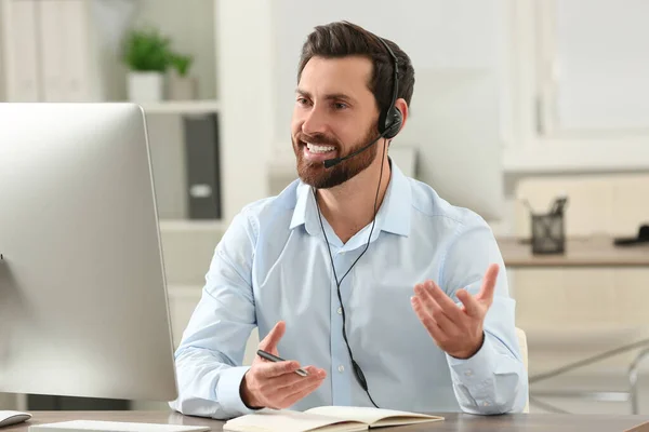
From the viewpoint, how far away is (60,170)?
7.31 feet

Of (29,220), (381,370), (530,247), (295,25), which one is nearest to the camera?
(29,220)

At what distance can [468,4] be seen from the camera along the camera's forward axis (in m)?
6.97

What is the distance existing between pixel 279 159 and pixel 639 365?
1681 mm

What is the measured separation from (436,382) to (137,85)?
15.8ft

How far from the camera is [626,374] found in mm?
6163

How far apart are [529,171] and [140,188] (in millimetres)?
5465

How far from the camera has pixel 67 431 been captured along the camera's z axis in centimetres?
233

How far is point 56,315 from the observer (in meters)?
2.27

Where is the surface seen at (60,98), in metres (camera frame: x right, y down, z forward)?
(-1.07, -0.47, 7.35)

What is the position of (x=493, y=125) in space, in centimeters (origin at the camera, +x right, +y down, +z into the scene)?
(59, -32, 637)

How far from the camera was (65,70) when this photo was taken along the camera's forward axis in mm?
7388

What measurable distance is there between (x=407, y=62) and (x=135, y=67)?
4.55 m

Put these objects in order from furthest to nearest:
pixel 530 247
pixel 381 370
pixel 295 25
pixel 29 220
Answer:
1. pixel 295 25
2. pixel 530 247
3. pixel 381 370
4. pixel 29 220

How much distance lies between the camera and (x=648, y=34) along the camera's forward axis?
7.27m

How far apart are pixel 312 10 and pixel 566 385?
193 centimetres

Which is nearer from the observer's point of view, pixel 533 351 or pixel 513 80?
pixel 533 351

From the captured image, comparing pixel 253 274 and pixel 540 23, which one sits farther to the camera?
pixel 540 23

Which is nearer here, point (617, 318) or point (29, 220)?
point (29, 220)

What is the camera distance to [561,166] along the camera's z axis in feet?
24.4

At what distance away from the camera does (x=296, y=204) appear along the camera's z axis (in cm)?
317

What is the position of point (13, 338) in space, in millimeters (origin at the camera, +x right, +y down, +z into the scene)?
(-398, 157, 2329)

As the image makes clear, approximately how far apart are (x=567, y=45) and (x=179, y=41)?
1722mm
